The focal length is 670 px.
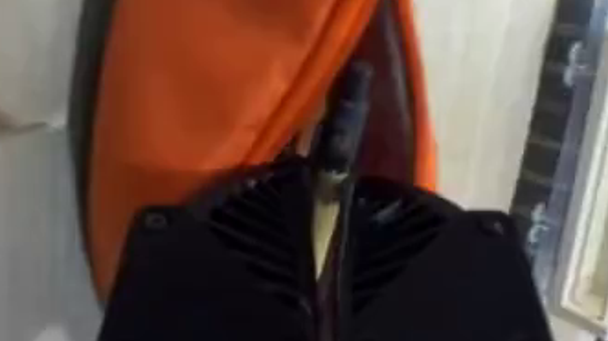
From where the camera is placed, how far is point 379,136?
0.676 feet

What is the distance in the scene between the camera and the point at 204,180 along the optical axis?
20.1 cm

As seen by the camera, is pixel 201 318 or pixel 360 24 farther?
pixel 360 24

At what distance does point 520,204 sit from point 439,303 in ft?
1.059

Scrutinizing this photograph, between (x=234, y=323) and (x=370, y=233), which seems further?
(x=370, y=233)

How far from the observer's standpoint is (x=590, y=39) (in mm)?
392

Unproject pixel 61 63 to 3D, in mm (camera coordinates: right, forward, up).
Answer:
(-84, 233, 37)

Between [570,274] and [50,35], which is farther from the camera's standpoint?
[570,274]

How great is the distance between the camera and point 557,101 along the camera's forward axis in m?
0.415

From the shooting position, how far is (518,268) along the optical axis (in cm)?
15.0

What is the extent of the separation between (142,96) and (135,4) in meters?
0.028

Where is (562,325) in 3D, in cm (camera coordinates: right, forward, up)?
(21.3, 55.9, -12.7)

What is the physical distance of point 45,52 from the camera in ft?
0.748

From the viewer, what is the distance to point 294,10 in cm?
18.5

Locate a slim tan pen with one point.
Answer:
[324, 215]

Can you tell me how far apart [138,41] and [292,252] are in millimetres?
83

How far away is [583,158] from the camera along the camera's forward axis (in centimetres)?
40.6

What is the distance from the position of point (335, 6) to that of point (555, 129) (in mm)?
277
